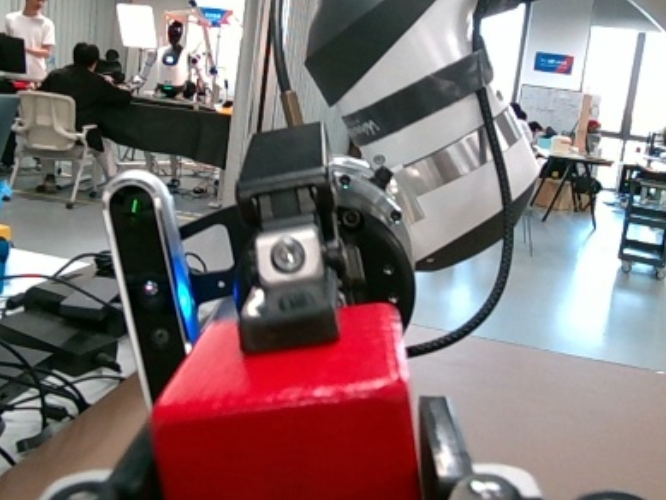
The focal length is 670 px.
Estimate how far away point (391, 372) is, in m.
0.131
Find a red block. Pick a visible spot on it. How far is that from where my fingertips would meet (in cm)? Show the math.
Where the fingertips would meet: pixel (306, 429), depth ≈ 16.4 cm
Red block: pixel (283, 449), depth ≈ 12.6 cm
Forward = object depth − fingertip depth = 12.6 − 16.4 = -3.8 cm
Right of the fingertips ≈ -0.2 cm
Down from the fingertips ≈ -1.1 cm
Straight-line distance = √(forward² + right² + down²) = √((-3.8)² + (-0.2)² + (-1.1)²) = 4.0 cm
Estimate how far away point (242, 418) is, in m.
0.125
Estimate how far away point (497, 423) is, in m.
0.977
